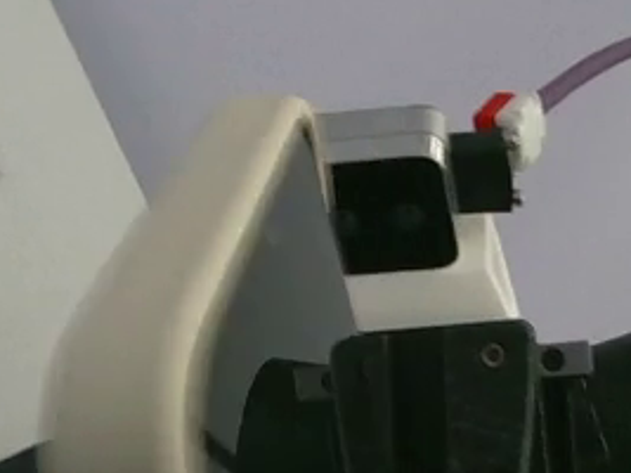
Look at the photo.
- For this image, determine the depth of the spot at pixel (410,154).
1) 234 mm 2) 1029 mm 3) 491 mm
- 1) 234 mm
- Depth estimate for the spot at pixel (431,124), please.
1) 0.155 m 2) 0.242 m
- 2) 0.242 m
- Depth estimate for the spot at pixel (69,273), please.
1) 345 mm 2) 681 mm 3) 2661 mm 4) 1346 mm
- 2) 681 mm
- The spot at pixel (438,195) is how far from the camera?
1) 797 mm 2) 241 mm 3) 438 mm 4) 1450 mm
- 2) 241 mm
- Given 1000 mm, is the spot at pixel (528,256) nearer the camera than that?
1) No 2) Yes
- 2) Yes
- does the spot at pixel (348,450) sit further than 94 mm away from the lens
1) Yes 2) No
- 1) Yes
